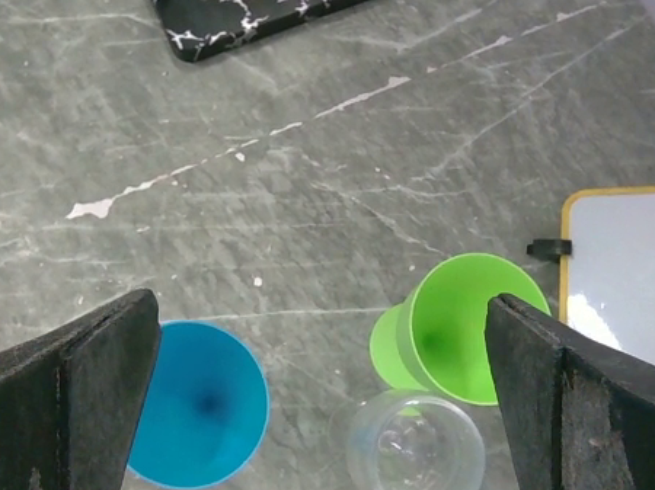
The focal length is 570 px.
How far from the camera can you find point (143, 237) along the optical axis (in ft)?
1.567

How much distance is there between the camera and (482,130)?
528 mm

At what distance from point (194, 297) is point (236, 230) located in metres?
0.065

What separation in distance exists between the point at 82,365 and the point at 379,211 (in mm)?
410

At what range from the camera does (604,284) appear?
0.453 meters

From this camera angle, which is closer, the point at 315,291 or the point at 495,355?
the point at 495,355

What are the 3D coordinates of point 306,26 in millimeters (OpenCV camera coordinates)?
(-20, -207, 538)

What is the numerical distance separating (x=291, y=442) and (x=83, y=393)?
0.367 meters

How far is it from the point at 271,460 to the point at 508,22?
1.516 ft

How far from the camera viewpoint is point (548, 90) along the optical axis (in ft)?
1.784

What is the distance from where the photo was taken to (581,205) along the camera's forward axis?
477mm

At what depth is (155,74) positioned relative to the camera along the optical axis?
514 mm

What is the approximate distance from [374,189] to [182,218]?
0.547 feet

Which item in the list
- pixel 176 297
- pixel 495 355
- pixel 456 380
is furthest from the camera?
pixel 176 297

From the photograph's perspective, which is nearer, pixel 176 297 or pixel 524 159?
pixel 176 297

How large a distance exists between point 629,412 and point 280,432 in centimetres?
39.9

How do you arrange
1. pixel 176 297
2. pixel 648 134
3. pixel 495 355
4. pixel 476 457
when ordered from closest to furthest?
pixel 495 355 < pixel 476 457 < pixel 176 297 < pixel 648 134

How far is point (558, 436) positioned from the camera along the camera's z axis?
102 millimetres

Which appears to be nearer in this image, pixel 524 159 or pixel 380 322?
pixel 380 322

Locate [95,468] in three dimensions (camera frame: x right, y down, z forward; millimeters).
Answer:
(-44, 43, 110)

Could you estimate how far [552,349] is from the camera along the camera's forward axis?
104mm

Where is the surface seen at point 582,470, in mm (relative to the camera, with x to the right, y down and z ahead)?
(42, 37, 93)

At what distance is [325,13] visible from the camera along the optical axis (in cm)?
53.9
